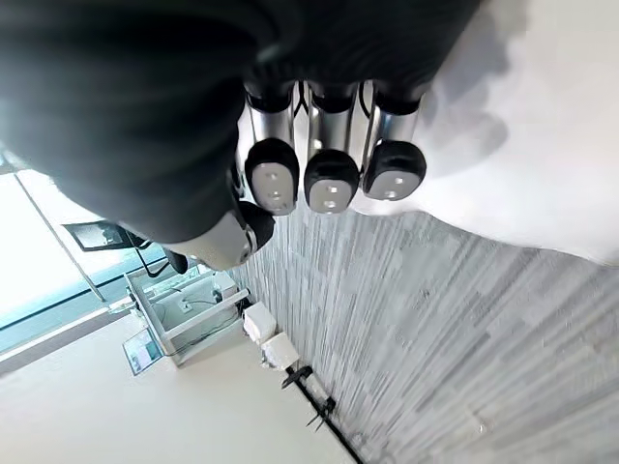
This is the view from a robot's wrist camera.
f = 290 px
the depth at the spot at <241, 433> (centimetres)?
211.7
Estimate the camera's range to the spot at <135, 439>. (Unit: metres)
2.028
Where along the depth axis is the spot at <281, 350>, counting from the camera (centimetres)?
223.6
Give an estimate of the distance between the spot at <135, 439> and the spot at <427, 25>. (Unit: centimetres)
269.8
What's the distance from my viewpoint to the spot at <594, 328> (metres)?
0.610
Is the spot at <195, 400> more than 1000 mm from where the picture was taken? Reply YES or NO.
YES
